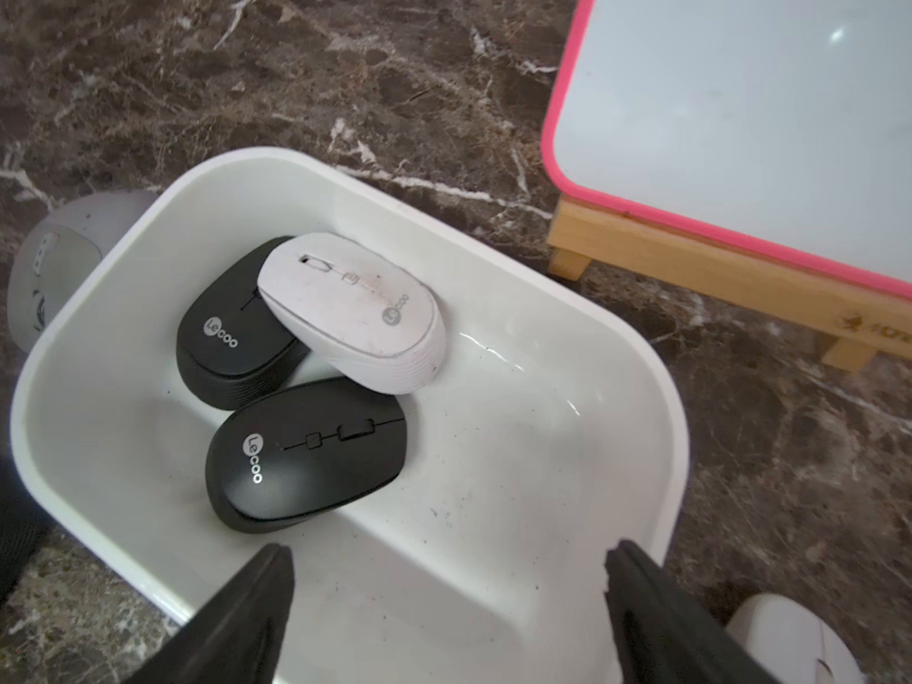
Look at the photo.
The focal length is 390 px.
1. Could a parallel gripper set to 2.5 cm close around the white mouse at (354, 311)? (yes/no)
no
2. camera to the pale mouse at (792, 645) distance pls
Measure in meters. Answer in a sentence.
The pale mouse at (792, 645) has a depth from the camera of 0.162 m.
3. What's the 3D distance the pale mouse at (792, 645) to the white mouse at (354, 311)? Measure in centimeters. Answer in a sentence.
The 3D distance between the pale mouse at (792, 645) and the white mouse at (354, 311) comes to 23.1 cm.
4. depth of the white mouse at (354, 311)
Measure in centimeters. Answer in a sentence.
The camera sees the white mouse at (354, 311) at a depth of 18.1 cm.
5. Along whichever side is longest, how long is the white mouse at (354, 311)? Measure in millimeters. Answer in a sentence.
The length of the white mouse at (354, 311) is about 100 mm.
